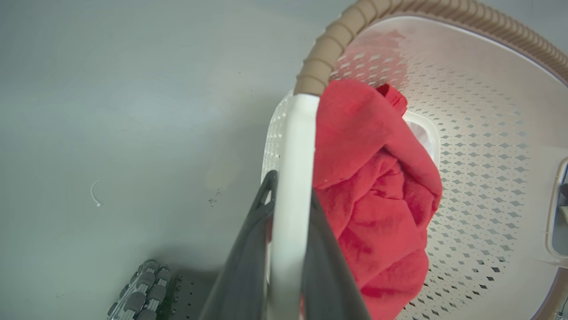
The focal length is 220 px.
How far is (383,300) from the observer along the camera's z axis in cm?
13.7

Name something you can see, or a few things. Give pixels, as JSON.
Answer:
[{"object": "handle", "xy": [292, 134]}]
